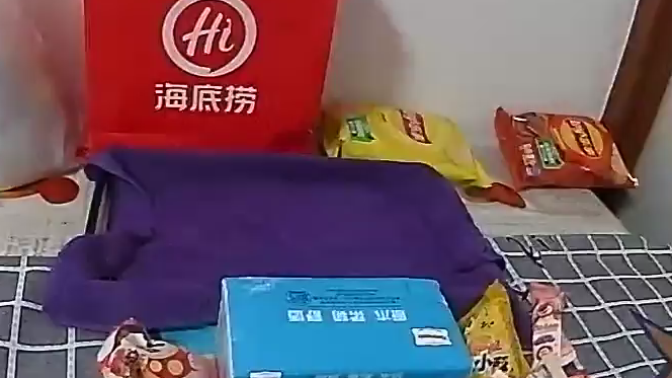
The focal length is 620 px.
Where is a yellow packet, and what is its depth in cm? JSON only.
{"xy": [494, 338], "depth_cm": 41.1}
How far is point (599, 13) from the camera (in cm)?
69.2
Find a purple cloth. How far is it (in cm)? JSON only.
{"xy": [268, 224], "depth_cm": 56.4}
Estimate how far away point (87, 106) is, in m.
0.57
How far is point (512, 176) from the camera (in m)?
0.70
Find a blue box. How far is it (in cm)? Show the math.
Position in the image: (334, 344)
Edges: (217, 352), (469, 352)
Size in the image = 469 − 217 = 252 px
Actual size ≈ 16.0 cm
Depth = focal length × actual size ÷ size in the image = 620 × 16.0 ÷ 252 = 39.4 cm
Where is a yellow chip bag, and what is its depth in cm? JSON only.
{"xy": [405, 140], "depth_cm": 66.3}
